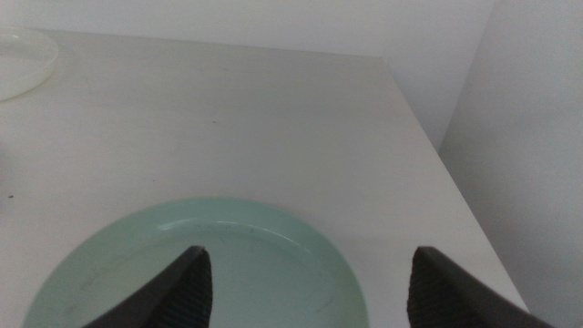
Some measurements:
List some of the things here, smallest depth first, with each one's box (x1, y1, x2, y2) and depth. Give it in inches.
- light green plate: [24, 198, 368, 328], 10.8 in
- clear plastic lid: [0, 26, 58, 101], 19.6 in

